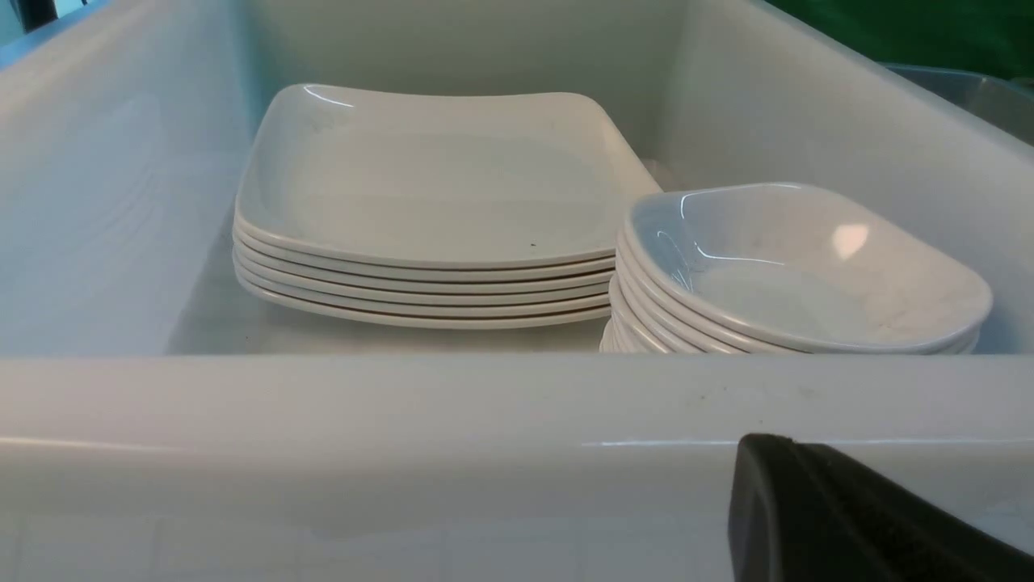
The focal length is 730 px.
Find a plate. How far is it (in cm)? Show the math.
Location: (400, 180)
Edges: (245, 172), (657, 186)
Span in the image = sqrt((657 - 245)^2 + (186 - 172)^2) = 412 px
Physical span: about 23.3 cm
Distance = focal length * physical span / span in the image = 730 * 23.3 / 412 = 41.3 cm
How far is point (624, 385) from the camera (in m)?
0.129
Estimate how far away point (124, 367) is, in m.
0.125
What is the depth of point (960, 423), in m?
0.130
